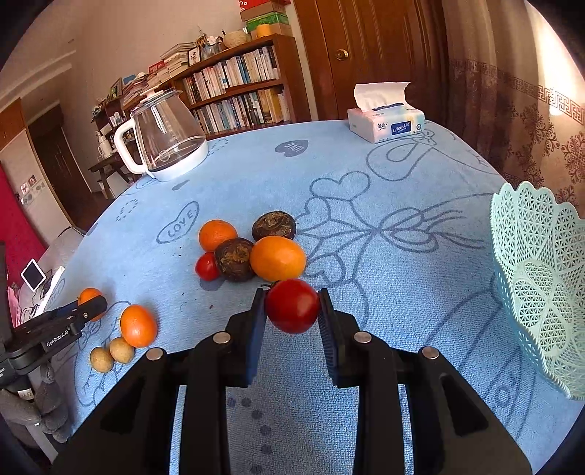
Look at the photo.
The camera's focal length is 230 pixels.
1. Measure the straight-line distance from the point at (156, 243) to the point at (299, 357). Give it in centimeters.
24.1 centimeters
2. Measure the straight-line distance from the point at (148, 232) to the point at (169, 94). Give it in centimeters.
29.2 centimeters
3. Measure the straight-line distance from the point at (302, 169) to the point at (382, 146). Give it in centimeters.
14.5 centimeters
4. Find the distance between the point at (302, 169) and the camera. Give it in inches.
12.4 inches
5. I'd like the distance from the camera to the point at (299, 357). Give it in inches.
5.5 inches
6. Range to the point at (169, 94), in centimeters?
34.0 centimeters
